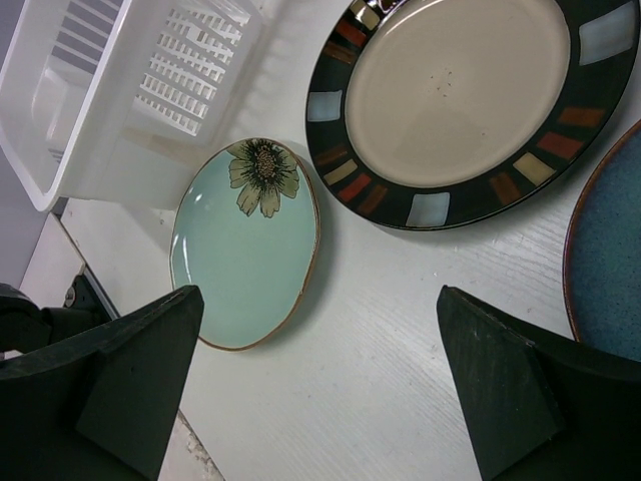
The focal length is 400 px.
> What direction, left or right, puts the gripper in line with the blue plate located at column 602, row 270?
Right
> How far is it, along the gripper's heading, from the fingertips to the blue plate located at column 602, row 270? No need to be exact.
38 millimetres
